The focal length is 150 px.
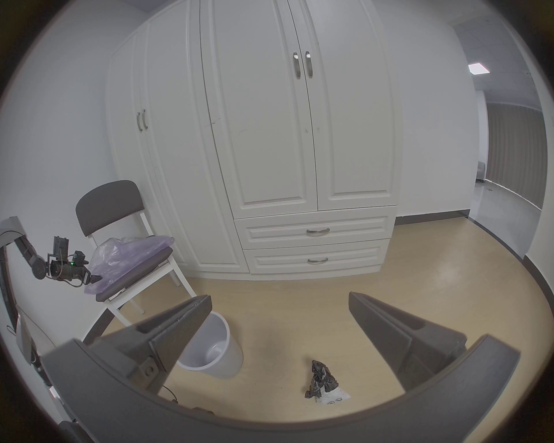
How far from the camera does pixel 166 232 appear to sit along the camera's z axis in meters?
0.81

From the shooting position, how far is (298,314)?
2.189 ft

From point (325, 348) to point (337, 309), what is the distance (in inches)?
8.42

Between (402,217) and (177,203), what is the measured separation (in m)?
1.80

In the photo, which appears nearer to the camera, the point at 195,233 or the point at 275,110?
the point at 275,110

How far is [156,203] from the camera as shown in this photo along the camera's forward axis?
72.1cm

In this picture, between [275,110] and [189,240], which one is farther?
[189,240]

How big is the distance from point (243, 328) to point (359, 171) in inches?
35.14

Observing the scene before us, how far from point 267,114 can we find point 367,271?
96.3 centimetres

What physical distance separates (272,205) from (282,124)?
13.17 inches

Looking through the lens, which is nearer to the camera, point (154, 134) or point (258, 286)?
point (154, 134)

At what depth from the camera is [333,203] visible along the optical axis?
0.63 metres

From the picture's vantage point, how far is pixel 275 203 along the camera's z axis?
2.159 ft

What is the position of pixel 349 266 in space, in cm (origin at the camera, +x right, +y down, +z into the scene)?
(41.1, 25.1, 77.8)

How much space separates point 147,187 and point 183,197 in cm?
27.9

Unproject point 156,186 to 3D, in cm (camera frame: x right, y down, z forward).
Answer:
(-66.1, -19.4, 67.0)

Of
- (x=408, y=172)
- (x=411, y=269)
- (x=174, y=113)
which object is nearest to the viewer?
(x=174, y=113)

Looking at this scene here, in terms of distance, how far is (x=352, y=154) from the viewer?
0.53m

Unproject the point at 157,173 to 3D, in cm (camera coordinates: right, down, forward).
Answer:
(-62.5, -25.5, 63.7)

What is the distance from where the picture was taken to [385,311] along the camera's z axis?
0.06 metres

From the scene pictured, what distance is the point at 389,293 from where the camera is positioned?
65.0 cm

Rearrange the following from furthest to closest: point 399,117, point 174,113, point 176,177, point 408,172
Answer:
1. point 408,172
2. point 176,177
3. point 174,113
4. point 399,117

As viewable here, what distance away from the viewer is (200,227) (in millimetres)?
758
